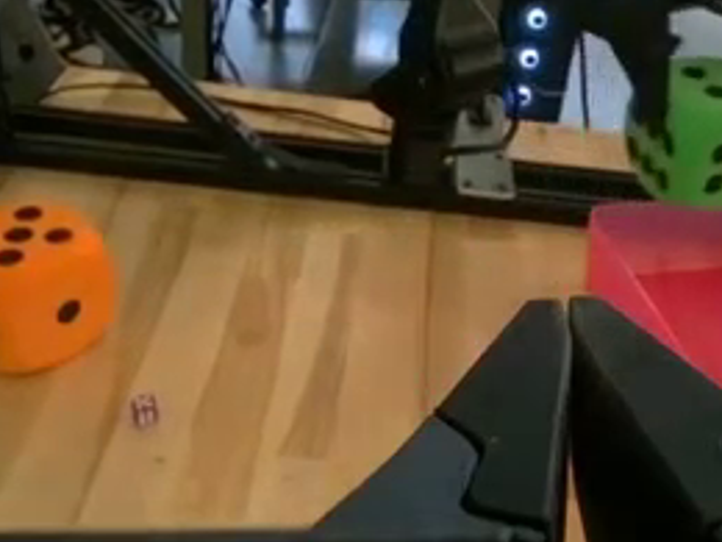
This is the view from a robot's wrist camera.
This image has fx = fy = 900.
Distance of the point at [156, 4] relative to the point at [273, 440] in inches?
63.6 inches

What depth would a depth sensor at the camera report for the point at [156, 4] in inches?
78.6 inches

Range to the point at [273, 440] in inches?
22.9 inches

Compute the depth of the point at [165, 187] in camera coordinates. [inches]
31.1 inches

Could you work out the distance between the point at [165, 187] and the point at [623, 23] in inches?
17.0 inches

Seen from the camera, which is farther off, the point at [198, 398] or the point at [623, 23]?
The point at [198, 398]

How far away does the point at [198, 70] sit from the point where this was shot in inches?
73.7 inches

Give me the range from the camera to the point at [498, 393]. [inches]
3.1 inches

